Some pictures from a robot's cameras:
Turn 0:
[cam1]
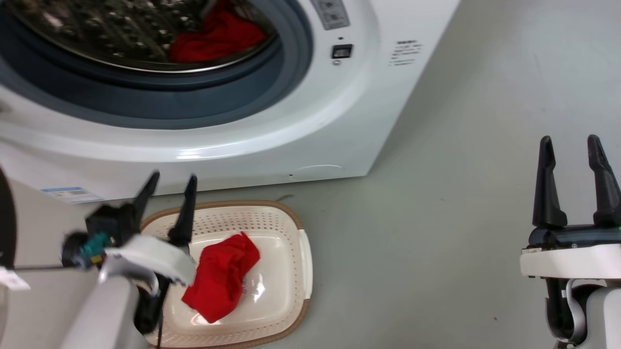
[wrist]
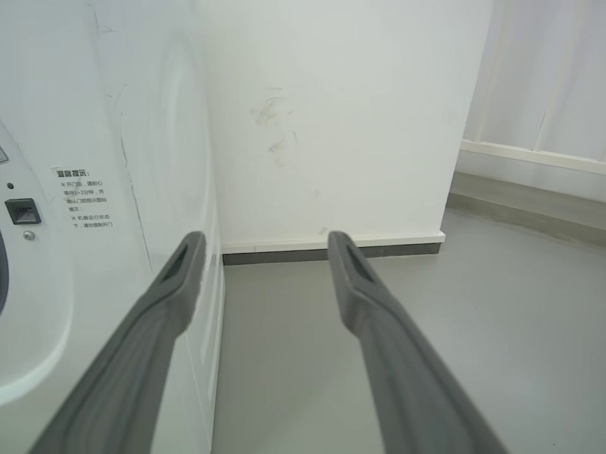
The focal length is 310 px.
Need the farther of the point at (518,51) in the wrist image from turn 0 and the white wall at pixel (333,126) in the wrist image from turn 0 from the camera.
point at (518,51) in the wrist image from turn 0
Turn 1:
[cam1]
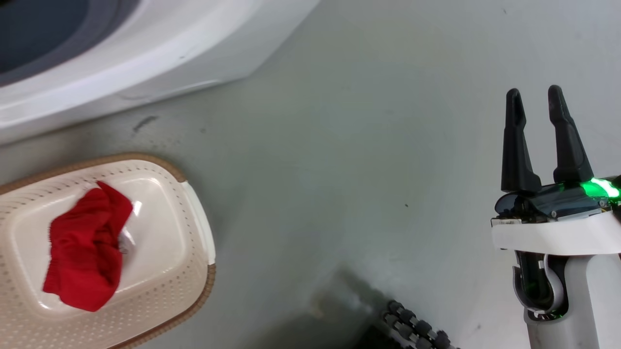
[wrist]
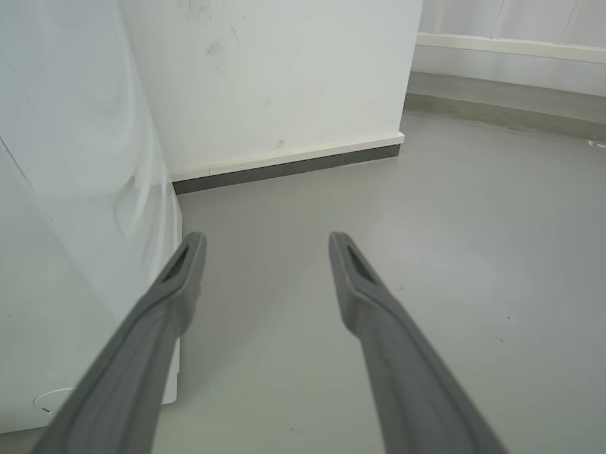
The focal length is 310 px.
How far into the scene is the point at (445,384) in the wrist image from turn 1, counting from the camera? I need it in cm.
6.8
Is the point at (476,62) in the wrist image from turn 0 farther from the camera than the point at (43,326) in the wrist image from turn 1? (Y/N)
Y
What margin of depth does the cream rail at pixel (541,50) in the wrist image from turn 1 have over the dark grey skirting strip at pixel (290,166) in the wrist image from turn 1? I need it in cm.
27.3
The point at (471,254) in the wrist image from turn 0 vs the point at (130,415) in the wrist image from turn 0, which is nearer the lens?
point at (130,415) in the wrist image from turn 0
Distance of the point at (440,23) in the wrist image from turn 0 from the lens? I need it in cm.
76.3
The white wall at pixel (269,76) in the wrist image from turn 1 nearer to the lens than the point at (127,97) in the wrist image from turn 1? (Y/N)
N
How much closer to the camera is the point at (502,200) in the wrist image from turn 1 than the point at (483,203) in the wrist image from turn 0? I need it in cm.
46.2
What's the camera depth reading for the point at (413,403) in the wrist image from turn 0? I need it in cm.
6.4
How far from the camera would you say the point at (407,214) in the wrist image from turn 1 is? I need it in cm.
82.6
